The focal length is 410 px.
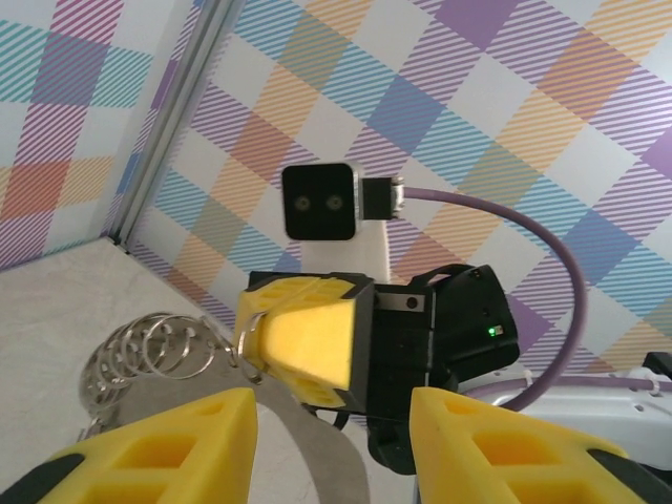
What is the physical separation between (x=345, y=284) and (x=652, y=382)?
0.282m

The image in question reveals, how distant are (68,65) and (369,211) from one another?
0.484 meters

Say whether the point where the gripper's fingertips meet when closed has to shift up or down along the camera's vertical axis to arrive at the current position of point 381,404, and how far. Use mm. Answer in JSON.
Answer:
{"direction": "down", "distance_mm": 37}

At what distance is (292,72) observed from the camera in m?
0.664

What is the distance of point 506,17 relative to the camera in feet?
1.852

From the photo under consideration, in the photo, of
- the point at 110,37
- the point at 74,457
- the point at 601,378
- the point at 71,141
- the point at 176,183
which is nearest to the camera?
the point at 74,457

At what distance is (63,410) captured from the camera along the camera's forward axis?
0.481 metres

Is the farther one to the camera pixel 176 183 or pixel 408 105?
pixel 176 183

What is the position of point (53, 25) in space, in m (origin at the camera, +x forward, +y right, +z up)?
(0.451, -0.306, 0.251)

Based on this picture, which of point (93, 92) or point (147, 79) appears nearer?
point (93, 92)

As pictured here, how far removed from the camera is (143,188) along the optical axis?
0.767 metres

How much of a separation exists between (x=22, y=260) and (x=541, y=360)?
856 mm

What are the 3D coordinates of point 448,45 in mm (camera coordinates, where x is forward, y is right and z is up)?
(593, 172, 301)

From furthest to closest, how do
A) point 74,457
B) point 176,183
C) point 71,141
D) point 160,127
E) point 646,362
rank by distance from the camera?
point 176,183, point 160,127, point 71,141, point 646,362, point 74,457

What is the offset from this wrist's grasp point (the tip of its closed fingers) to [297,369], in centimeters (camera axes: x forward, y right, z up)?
(4.9, -1.2, -0.5)

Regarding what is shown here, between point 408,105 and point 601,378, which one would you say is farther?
point 408,105

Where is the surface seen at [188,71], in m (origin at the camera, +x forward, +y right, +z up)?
(0.676, -0.234, 0.300)

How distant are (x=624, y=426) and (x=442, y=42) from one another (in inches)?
20.77

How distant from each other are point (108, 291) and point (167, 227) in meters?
0.188

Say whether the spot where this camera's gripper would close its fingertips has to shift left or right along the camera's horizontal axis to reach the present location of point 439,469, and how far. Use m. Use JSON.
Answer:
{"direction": "right", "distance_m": 0.018}

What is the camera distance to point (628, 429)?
0.973ft

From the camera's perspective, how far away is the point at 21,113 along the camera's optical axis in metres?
0.482

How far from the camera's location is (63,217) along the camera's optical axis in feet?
2.155

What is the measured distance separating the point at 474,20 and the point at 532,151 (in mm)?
205

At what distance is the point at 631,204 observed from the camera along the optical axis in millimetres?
593

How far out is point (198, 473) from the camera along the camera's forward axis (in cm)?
5.9

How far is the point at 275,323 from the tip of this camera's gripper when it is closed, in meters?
0.052
